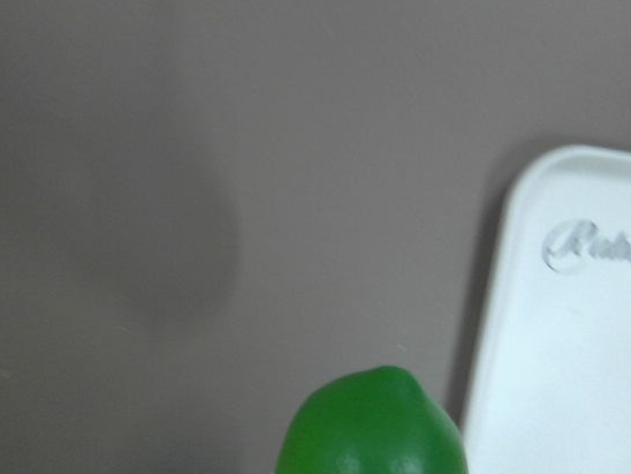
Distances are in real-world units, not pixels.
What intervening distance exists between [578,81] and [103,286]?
0.844 ft

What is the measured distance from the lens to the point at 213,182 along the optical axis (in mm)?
252

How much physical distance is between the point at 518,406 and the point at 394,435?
0.631 feet

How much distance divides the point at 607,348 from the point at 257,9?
25.5cm

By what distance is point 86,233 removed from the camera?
0.25 metres

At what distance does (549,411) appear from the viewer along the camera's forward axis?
0.29 meters

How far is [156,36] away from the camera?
0.24 meters

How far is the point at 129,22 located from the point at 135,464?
0.680 ft

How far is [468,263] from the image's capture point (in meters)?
0.28

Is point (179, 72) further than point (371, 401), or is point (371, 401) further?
point (179, 72)

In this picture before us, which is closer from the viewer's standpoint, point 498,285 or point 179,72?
point 179,72

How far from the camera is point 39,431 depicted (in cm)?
25.5

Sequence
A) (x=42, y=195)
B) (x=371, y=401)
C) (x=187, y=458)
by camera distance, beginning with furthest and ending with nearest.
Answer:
(x=187, y=458), (x=42, y=195), (x=371, y=401)

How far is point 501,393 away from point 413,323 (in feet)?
0.21

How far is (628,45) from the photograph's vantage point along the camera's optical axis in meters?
0.28

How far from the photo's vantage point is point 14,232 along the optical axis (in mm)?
243

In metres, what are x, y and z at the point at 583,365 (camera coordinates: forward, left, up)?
(0.292, -0.147, -0.070)

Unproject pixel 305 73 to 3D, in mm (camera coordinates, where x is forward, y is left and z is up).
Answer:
(252, 5, 77)

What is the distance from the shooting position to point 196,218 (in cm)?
25.3

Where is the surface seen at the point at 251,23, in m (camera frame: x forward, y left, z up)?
(0.245, 0.029, 0.097)

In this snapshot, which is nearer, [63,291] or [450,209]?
[63,291]

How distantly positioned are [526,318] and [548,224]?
5.1 centimetres

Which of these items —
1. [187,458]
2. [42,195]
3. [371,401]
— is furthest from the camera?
[187,458]
